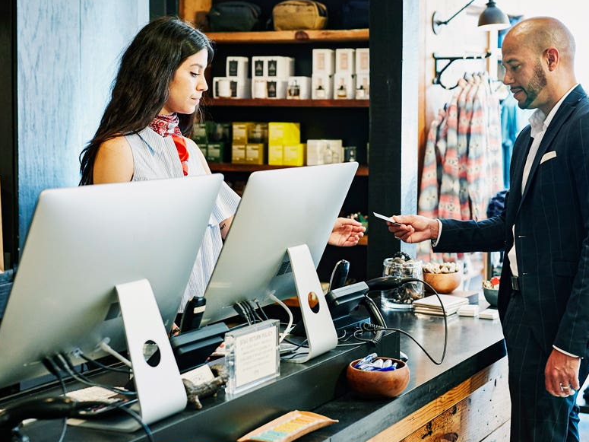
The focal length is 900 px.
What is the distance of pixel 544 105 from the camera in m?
2.44

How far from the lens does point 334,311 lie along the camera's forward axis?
2214mm

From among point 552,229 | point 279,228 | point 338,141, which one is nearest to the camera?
point 279,228

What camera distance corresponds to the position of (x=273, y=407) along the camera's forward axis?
1.77 meters

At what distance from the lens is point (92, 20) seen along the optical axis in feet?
11.5

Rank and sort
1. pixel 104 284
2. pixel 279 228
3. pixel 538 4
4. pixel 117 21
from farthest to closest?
pixel 538 4, pixel 117 21, pixel 279 228, pixel 104 284

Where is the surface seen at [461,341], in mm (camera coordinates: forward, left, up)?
(2523, -470, -340)

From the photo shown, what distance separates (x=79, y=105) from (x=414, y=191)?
5.11ft

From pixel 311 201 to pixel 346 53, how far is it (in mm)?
3250

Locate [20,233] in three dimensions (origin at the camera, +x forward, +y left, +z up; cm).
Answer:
(323, 97, -4)

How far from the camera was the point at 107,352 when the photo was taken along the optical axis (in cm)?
160

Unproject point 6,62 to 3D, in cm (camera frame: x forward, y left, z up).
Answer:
(316, 99, 55)

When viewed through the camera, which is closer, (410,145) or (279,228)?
(279,228)

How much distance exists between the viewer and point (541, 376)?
232cm

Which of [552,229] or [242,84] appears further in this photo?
[242,84]

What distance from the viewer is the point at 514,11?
846 cm

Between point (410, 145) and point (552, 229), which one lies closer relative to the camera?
point (552, 229)

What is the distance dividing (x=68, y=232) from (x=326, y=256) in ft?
13.8

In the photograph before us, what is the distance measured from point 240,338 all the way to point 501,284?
106cm

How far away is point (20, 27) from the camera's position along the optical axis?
315 centimetres

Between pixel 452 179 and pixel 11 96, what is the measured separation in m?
2.98

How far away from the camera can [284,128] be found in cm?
527

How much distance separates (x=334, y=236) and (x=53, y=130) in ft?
4.25
